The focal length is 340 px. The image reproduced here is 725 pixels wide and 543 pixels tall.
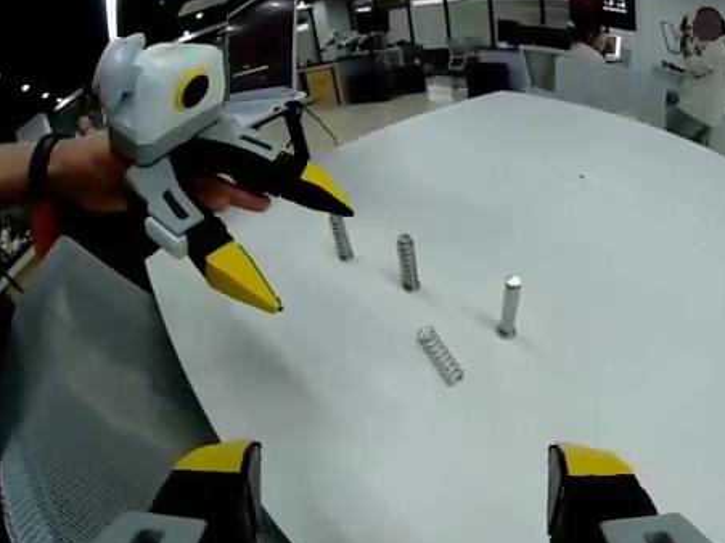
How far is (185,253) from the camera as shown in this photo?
0.176 m

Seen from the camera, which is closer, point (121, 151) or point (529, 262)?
point (121, 151)

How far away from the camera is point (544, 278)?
0.982 feet

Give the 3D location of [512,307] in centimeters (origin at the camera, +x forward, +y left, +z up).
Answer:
(23.8, -11.2, -2.6)

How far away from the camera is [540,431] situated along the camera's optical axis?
0.190m

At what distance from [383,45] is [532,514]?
19.094 feet

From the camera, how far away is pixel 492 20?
411.8cm

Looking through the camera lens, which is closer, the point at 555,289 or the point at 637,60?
the point at 555,289

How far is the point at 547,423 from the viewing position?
19.3 cm

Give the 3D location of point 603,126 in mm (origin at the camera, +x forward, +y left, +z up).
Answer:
(659, -604, 397)

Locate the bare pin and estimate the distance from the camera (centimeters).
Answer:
(510, 304), 23.7 centimeters

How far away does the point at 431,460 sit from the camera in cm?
19.5

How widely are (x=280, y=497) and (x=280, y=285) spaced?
0.232m

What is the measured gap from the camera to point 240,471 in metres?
0.071

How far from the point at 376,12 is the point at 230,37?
16.841 ft

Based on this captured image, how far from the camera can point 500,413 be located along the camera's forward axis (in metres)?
0.209

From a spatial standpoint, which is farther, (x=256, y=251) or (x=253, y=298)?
(x=256, y=251)

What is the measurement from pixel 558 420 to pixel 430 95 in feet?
16.842

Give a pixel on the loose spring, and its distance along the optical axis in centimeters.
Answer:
(436,355), 25.8 centimeters

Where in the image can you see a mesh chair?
(79,391)
